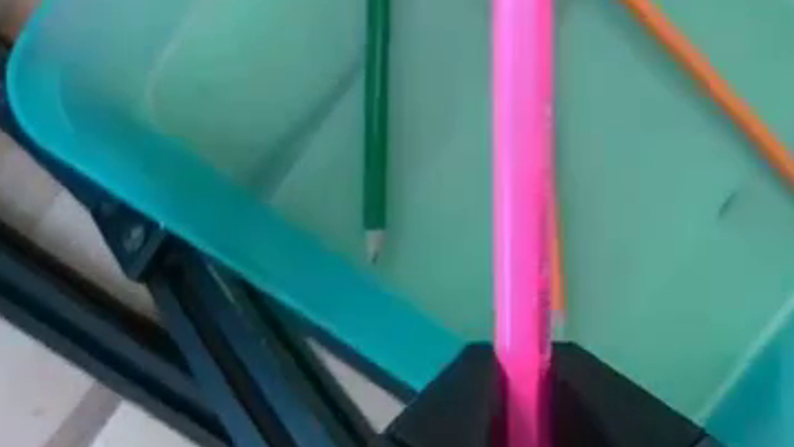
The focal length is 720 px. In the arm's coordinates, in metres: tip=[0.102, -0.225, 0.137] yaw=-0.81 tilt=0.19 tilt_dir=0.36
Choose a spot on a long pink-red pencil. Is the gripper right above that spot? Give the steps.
Long pink-red pencil: at (529, 346)
Going straight down, the gripper lands at: (465, 234)
Offset right in the image: about -0.003 m
Offset up in the image: about 0.008 m (measured in the arm's xy plane; from this camera angle, the point appears below the landing spot)
Image right, in the arm's axes = (cos(yaw), sin(yaw)) = (cos(-0.81), sin(-0.81)) = (0.689, -0.724)
Image up, in the arm's axes = (-sin(yaw), cos(yaw)) = (0.724, 0.689)
Move = offset right * image right + offset up * image up = -0.003 * (0.689, -0.724) + 0.008 * (0.724, 0.689) = (0.004, 0.008) m
Target = tip + move = (0.102, -0.225) + (0.004, 0.008) = (0.106, -0.217) m
Distance to move = sqrt(0.004^2 + 0.008^2) = 0.009 m
Lined up (within 0.02 m)? 0.009 < 0.02, so yes
